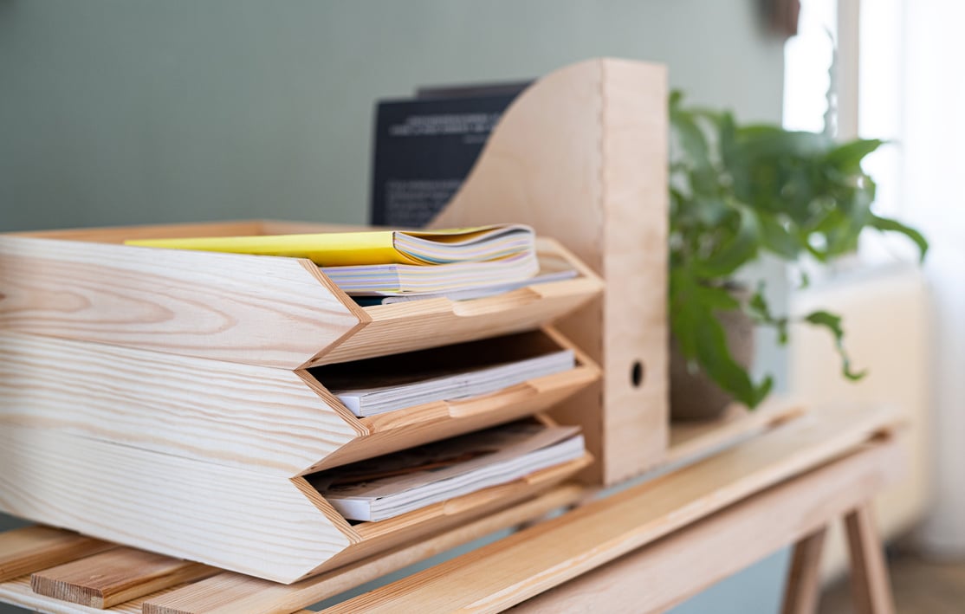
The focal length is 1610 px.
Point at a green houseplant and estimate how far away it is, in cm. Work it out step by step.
Position in the image: (753, 223)
Edges: (707, 377), (787, 131)
Span in pixels = √((787 - 707)² + (377 - 131)²) = 259 px
Physical span ≈ 22.7 cm
Distance from the camera = focal length · physical span / span in pixels = 1610 · 22.7 / 259 = 141.1 cm
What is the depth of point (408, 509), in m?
1.036
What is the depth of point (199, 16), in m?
1.364
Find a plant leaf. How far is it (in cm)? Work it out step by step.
Position in the image: (727, 365)
Edges: (696, 322), (758, 404)
Span in pixels = √((758 - 696)² + (404 - 322)²) = 103 px
Physical span ≈ 8.7 cm
Distance from the camera = focal length · physical span / span in pixels = 1610 · 8.7 / 103 = 136.0 cm
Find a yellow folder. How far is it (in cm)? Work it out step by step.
Position in the image: (371, 244)
Edges: (127, 244), (533, 244)
Span in pixels = 533 - 127 = 406 px
Physical span ≈ 26.1 cm
Distance from the camera = focal length · physical span / span in pixels = 1610 · 26.1 / 406 = 103.5 cm
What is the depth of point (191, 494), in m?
1.019
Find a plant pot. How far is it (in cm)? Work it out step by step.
Position in the image: (697, 384)
Edges: (676, 419), (748, 316)
Span in pixels = √((748 - 676)² + (419 - 316)²) = 126 px
Physical span ≈ 11.2 cm
Distance from the camera = focal length · physical span / span in pixels = 1610 · 11.2 / 126 = 143.1 cm
